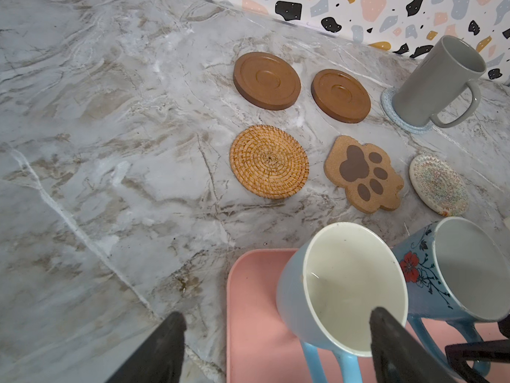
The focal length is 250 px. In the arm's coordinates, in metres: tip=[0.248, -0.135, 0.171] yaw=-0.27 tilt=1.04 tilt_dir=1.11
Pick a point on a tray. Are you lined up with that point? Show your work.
Tray: at (267, 369)
Spot straight below the gripper: (222, 334)
Offset right in the picture ≈ 0.042 m
Offset up in the picture ≈ -0.025 m
Picture right, in the arm's axes = (cos(yaw), sin(yaw)) = (cos(-0.27), sin(-0.27)) = (0.964, -0.267)
Picture up, in the arm's axes = (-sin(yaw), cos(yaw)) = (0.267, 0.964)
Move = offset right × picture right + offset up × picture up = 0.042 × (0.964, -0.267) + (-0.025) × (0.267, 0.964) = (0.034, -0.035) m
Goal = tip + move = (0.248, -0.135) + (0.034, -0.035) = (0.282, -0.170) m
Distance to move = √(0.034² + (-0.035)²) = 0.049 m
Lined up (within 0.02 m)? 0.049 ≥ 0.02, so no
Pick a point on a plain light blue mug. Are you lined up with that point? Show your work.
Plain light blue mug: at (341, 276)
Spot straight below the gripper: (222, 334)
Offset right in the picture ≈ 0.102 m
Offset up in the picture ≈ 0.045 m
Picture right, in the arm's axes = (cos(yaw), sin(yaw)) = (cos(-0.27), sin(-0.27)) = (0.964, -0.267)
Picture up, in the arm's axes = (-sin(yaw), cos(yaw)) = (0.267, 0.964)
Move = offset right × picture right + offset up × picture up = 0.102 × (0.964, -0.267) + 0.045 × (0.267, 0.964) = (0.110, 0.016) m
Goal = tip + move = (0.248, -0.135) + (0.110, 0.016) = (0.358, -0.119) m
Distance to move = √(0.110² + 0.016²) = 0.111 m
Lined up (within 0.02 m)? 0.111 ≥ 0.02, so no
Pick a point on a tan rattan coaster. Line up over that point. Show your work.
Tan rattan coaster: at (267, 156)
Spot straight below the gripper: (222, 334)
Offset right in the picture ≈ 0.036 m
Offset up in the picture ≈ 0.189 m
Picture right, in the arm's axes = (cos(yaw), sin(yaw)) = (cos(-0.27), sin(-0.27)) = (0.964, -0.267)
Picture up, in the arm's axes = (-sin(yaw), cos(yaw)) = (0.267, 0.964)
Move = offset right × picture right + offset up × picture up = 0.036 × (0.964, -0.267) + 0.189 × (0.267, 0.964) = (0.085, 0.173) m
Goal = tip + move = (0.248, -0.135) + (0.085, 0.173) = (0.333, 0.038) m
Distance to move = √(0.085² + 0.173²) = 0.193 m
Lined up already (within 0.02 m)? 0.193 ≥ 0.02, so no
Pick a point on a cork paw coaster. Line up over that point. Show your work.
Cork paw coaster: at (358, 165)
Spot straight below the gripper: (222, 334)
Offset right in the picture ≈ 0.174 m
Offset up in the picture ≈ 0.201 m
Picture right, in the arm's axes = (cos(yaw), sin(yaw)) = (cos(-0.27), sin(-0.27)) = (0.964, -0.267)
Picture up, in the arm's axes = (-sin(yaw), cos(yaw)) = (0.267, 0.964)
Move = offset right × picture right + offset up × picture up = 0.174 × (0.964, -0.267) + 0.201 × (0.267, 0.964) = (0.221, 0.147) m
Goal = tip + move = (0.248, -0.135) + (0.221, 0.147) = (0.469, 0.012) m
Distance to move = √(0.221² + 0.147²) = 0.265 m
Lined up already (within 0.02 m)? 0.265 ≥ 0.02, so no
